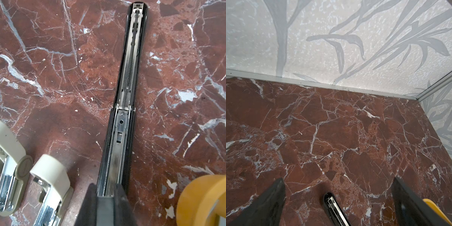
[request] Looking at this frame, how far are the fingertips from the flat grey strip near (104, 210)?
[reply] 16 mm
